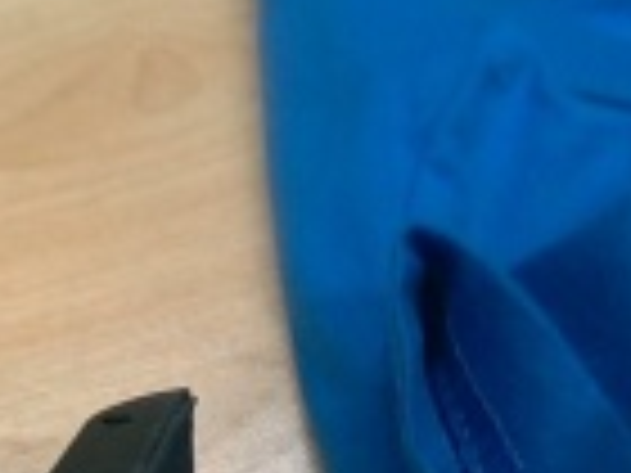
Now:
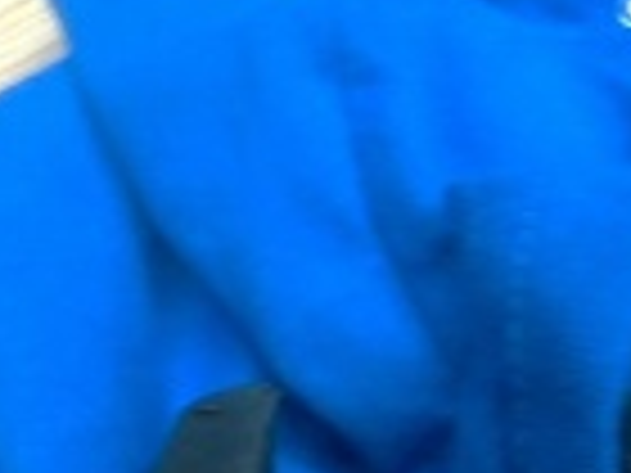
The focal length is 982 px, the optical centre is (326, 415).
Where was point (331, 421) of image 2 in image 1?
moved
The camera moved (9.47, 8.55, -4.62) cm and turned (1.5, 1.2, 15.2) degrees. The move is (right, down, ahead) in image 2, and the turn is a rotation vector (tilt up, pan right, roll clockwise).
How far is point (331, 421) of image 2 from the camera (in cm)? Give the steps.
Same point in image 1: it moved, so can't triangulate
Depth ≈ 10.3 cm
